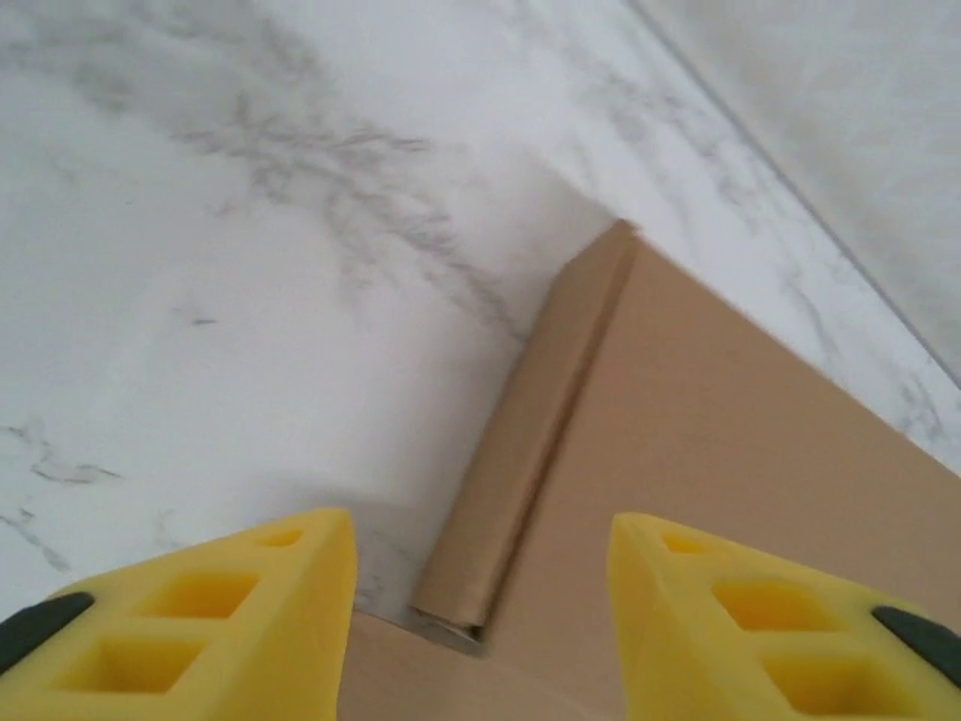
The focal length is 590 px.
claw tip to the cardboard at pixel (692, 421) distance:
0.150 metres
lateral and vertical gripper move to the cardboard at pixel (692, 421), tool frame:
right: 0.078 metres / down: 0.057 metres
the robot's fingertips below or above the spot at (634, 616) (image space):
above
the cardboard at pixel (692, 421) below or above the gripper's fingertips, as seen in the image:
above
